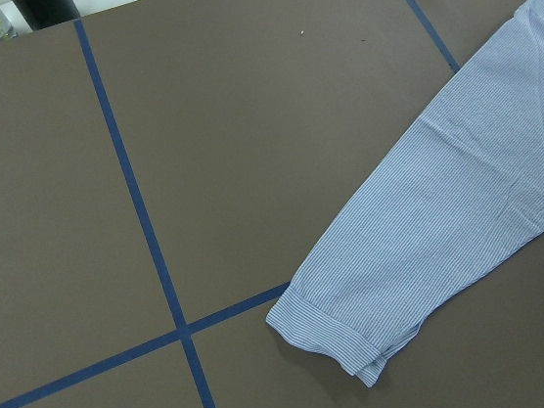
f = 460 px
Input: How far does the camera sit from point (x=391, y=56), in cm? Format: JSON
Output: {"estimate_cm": 54.8}
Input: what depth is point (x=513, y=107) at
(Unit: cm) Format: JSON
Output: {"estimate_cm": 52.8}
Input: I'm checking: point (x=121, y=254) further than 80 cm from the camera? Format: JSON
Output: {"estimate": false}
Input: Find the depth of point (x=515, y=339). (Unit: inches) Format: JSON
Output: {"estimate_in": 17.4}
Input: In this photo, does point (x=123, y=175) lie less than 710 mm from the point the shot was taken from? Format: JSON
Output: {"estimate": true}
